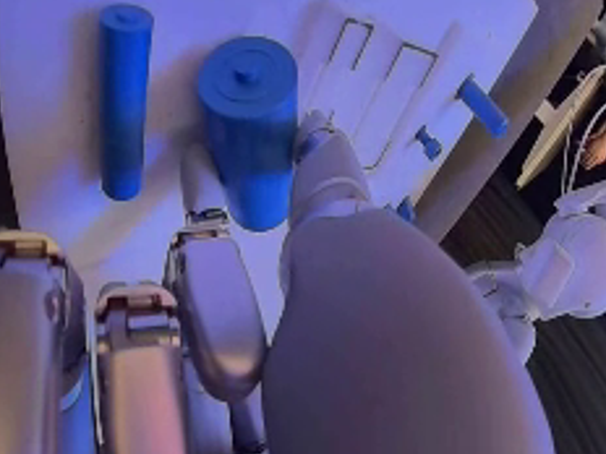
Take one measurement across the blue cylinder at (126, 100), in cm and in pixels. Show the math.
True size ≈ 5.0 cm
Endpoints: (126, 6), (126, 199)
Size in the image = 199 - 6 = 193 px
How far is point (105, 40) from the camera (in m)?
0.08
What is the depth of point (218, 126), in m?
0.11
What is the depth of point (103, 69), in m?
0.08
